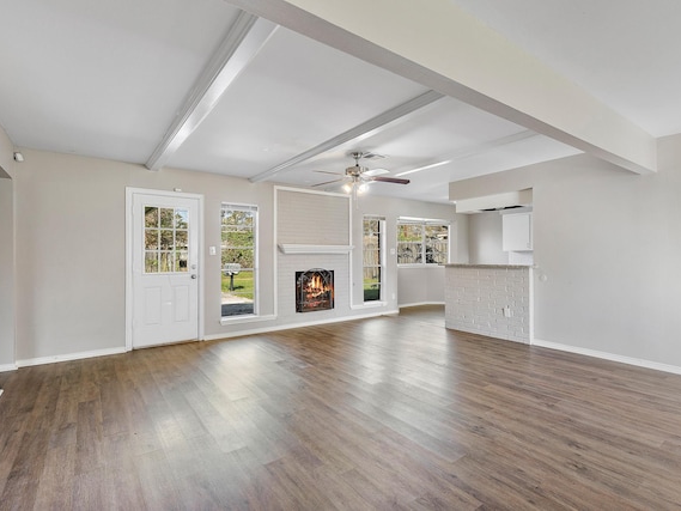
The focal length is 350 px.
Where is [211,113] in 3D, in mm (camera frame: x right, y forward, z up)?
(-1154, 3124, 1272)

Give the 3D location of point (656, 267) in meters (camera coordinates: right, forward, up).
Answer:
(3.50, 3.83, -0.13)

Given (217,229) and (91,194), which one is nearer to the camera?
(91,194)

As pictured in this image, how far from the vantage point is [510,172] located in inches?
204

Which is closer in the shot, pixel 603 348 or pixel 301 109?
pixel 301 109

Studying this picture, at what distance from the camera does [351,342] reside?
5030 millimetres

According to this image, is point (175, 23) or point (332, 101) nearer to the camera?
point (175, 23)

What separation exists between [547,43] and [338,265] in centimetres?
500

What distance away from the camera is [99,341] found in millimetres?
4516

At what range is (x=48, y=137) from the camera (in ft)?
12.3

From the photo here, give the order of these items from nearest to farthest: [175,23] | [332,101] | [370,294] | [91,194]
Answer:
[175,23]
[332,101]
[91,194]
[370,294]

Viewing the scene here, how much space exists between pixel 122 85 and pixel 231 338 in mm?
3776

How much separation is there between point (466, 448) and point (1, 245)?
5.11m

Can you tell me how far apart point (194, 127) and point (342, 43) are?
2109 mm

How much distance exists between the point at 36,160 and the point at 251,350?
136 inches

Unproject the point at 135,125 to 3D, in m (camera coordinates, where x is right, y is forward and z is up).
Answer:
(-1.98, 3.39, 1.26)

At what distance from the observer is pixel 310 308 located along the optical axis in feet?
20.9

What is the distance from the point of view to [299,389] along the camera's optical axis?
3.27 meters

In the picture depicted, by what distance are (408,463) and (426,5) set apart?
250 cm

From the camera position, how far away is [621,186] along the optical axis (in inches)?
160

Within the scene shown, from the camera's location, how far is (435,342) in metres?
4.98

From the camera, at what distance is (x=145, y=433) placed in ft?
8.17

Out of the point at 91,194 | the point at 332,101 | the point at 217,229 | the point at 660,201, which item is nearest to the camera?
the point at 332,101
